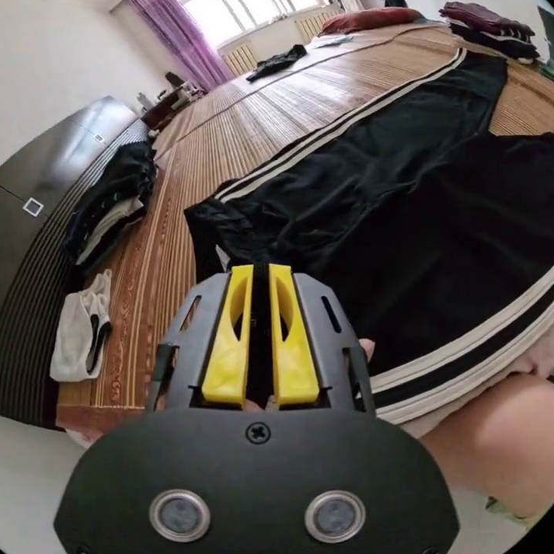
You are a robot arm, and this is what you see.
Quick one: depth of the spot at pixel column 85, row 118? 1066 millimeters.
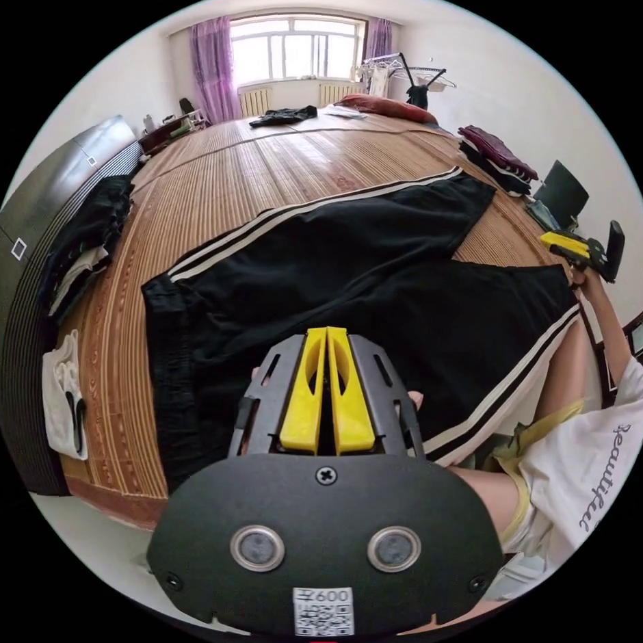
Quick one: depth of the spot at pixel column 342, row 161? 567 millimeters.
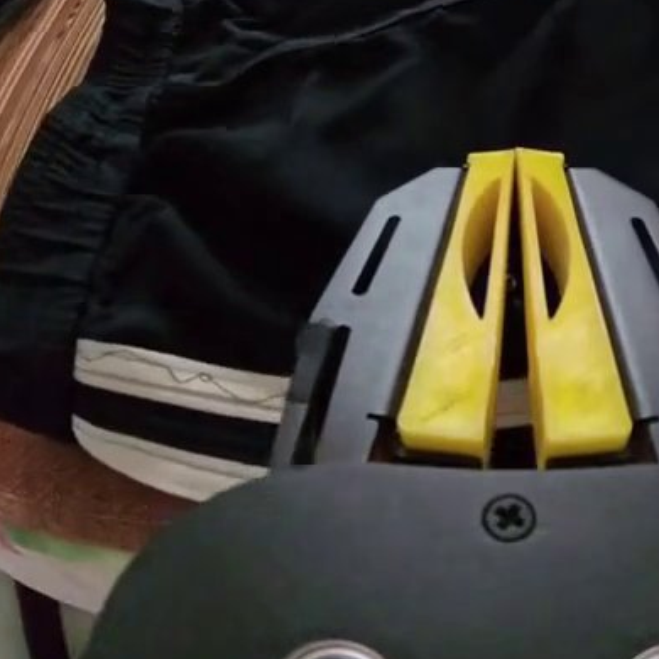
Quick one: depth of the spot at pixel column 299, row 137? 262 millimeters.
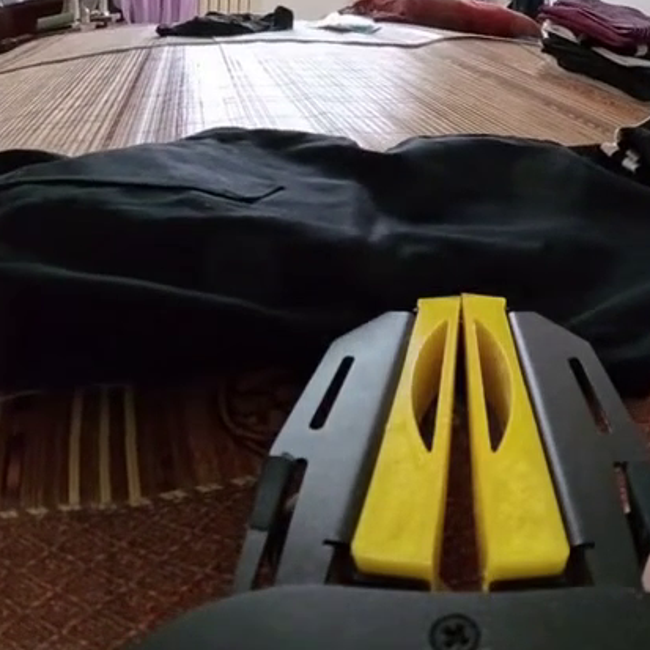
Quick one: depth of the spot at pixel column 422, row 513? 69 millimeters.
